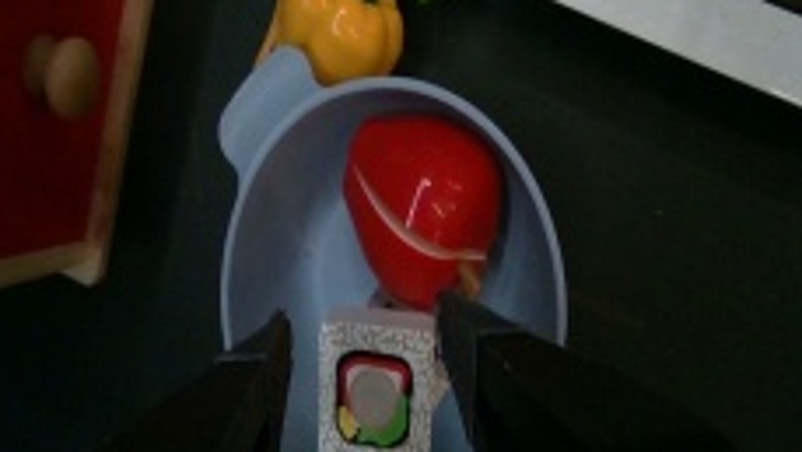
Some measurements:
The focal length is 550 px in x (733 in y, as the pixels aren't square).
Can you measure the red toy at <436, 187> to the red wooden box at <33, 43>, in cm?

Around 17 centimetres

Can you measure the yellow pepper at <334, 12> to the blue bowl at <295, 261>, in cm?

Around 8 centimetres

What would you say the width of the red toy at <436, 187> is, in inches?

Around 2 inches

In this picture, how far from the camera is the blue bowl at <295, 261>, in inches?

Around 9 inches

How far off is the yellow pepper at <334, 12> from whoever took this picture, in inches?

Around 8 inches

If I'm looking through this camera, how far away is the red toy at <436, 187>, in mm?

Around 190 millimetres

